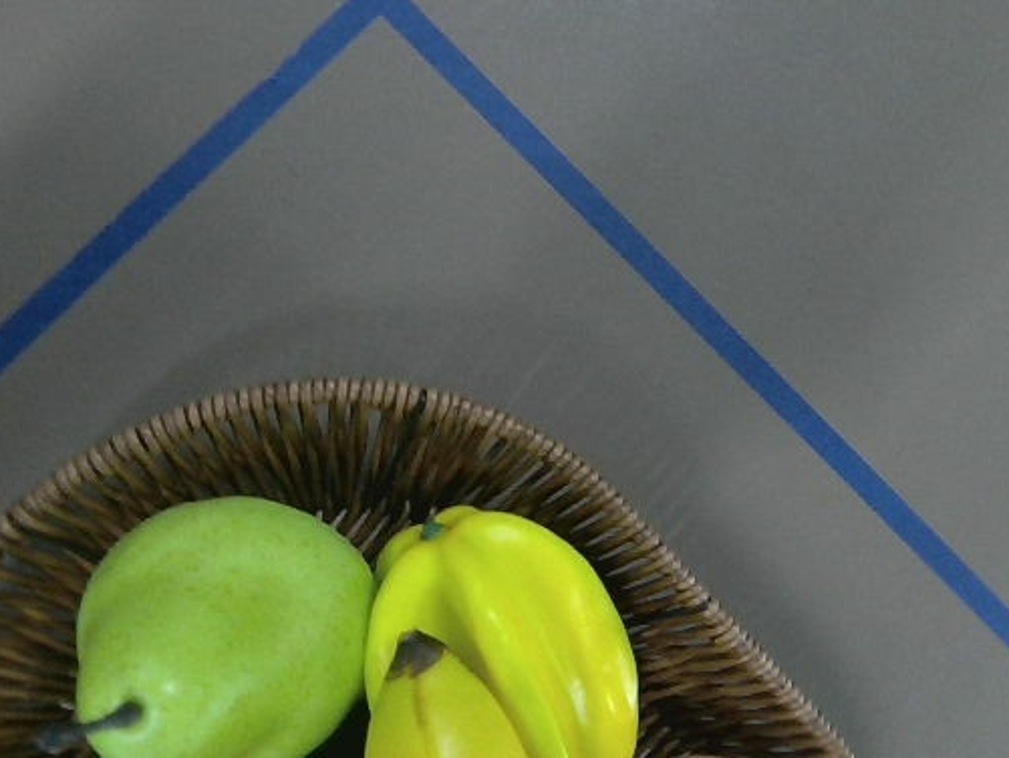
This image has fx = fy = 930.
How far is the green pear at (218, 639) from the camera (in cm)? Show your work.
True size ≈ 6.8 cm
Opposite edges: (76, 629), (363, 651)
Size in pixels = √((363 - 76)² + (651 - 629)²) = 288 px
Depth = focal length × true size / size in pixels = 930 × 6.8 / 288 = 22.0 cm
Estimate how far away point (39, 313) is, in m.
0.276
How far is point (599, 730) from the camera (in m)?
0.240
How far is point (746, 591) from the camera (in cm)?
31.7
